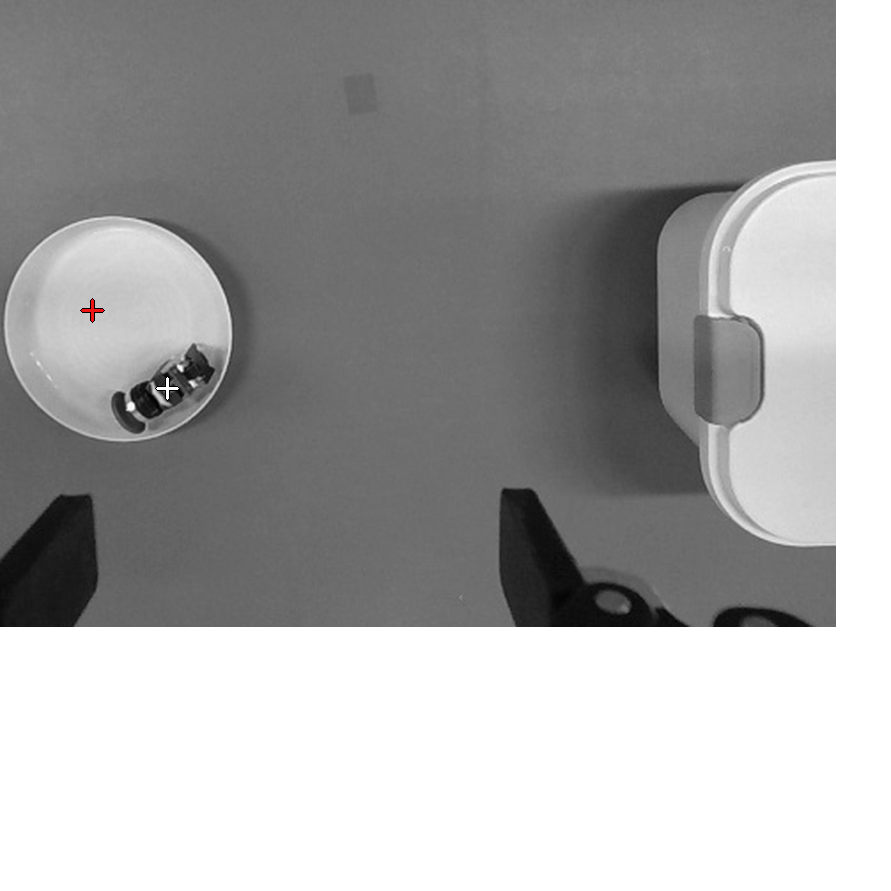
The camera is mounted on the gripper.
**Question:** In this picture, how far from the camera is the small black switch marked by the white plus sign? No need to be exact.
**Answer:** Around 21 inches

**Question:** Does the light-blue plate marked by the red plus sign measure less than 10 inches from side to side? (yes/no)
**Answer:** Yes

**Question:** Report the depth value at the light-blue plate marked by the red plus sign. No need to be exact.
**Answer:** Around 22 inches

